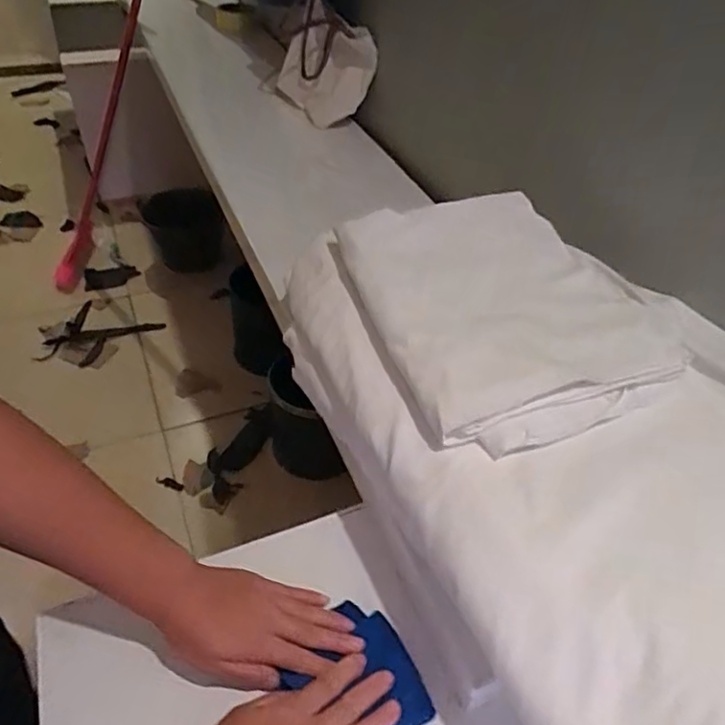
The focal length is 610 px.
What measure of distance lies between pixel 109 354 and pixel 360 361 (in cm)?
131.2

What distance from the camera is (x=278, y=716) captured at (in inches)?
16.53

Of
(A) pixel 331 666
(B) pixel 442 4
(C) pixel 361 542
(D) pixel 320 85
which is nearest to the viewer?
(A) pixel 331 666

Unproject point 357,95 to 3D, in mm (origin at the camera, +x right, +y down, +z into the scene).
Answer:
(-9, -452, 1036)

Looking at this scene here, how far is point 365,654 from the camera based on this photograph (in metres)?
0.485

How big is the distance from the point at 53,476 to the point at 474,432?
292mm

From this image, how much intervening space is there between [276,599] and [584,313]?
362 millimetres

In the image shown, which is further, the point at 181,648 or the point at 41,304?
the point at 41,304

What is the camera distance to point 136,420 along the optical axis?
1.502 metres

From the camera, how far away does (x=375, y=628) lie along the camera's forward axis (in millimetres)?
506

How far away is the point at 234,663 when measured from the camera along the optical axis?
0.453 metres

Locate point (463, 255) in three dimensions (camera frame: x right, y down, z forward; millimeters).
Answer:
(100, -106, 606)

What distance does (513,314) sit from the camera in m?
0.542

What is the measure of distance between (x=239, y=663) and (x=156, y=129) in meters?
1.682

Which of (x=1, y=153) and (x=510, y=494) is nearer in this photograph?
(x=510, y=494)

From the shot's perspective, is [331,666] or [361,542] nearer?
[331,666]

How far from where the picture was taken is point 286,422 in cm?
149.2

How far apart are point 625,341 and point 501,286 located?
12.0cm

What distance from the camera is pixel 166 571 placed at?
436mm

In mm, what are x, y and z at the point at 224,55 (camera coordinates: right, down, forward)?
(-314, -702, 1398)

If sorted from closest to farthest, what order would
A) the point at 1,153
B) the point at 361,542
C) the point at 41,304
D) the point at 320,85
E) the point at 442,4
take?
1. the point at 361,542
2. the point at 442,4
3. the point at 320,85
4. the point at 41,304
5. the point at 1,153

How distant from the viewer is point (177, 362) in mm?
1638

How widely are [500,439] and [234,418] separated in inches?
44.17
